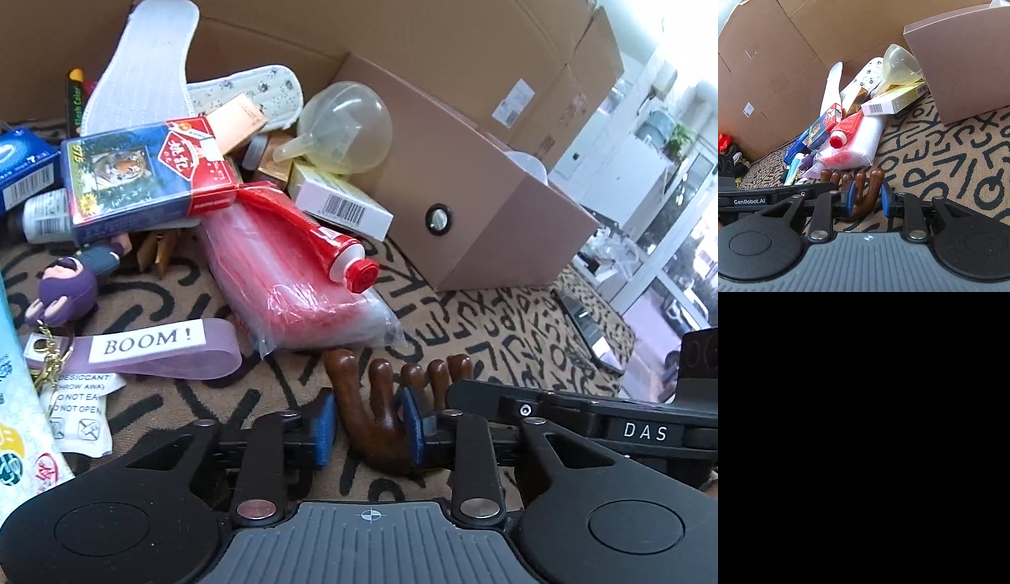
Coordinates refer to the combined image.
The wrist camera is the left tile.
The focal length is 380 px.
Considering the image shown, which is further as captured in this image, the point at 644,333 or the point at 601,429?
the point at 644,333

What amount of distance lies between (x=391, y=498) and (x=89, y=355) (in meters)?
0.137

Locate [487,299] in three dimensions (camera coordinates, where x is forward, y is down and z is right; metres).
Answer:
(0.347, 0.006, 0.122)

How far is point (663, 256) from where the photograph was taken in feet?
6.125

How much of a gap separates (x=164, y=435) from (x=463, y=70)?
1.841ft

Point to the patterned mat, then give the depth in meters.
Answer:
[455,318], 0.286 meters

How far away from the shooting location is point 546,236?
34.3cm

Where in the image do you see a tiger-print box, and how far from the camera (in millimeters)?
(145,186), 159 millimeters

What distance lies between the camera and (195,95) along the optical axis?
0.743 ft

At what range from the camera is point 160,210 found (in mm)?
165

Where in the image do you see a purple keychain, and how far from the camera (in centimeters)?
[66, 293], 12.0 centimeters

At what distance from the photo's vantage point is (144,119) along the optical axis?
18.7cm

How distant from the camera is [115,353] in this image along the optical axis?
0.124 m

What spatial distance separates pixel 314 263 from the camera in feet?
0.594

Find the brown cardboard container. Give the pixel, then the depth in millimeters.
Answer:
(480,206), 268 millimeters

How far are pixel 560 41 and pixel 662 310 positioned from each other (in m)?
2.428

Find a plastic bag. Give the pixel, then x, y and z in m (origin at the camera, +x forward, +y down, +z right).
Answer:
[302,268], at (0.175, -0.011, -0.026)

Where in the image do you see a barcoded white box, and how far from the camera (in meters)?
(342, 206), 0.243 meters

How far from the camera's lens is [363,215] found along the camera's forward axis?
9.83 inches

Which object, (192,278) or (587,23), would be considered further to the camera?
(587,23)

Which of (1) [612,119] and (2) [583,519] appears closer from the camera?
(2) [583,519]

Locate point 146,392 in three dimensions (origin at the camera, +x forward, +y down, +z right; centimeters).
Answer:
(12.9, 3.8, -8.4)

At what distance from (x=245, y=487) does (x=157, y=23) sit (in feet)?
1.030
